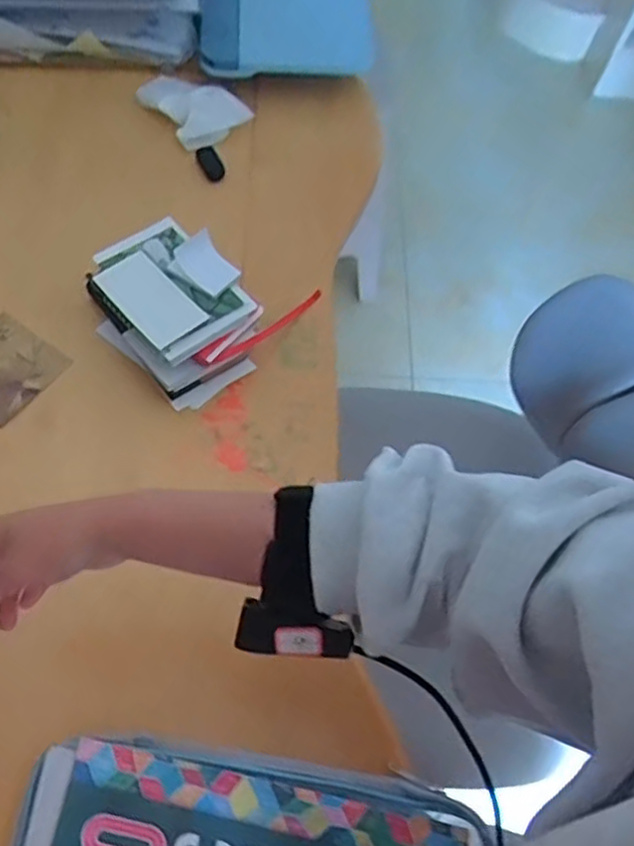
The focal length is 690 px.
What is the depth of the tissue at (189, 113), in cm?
78.8
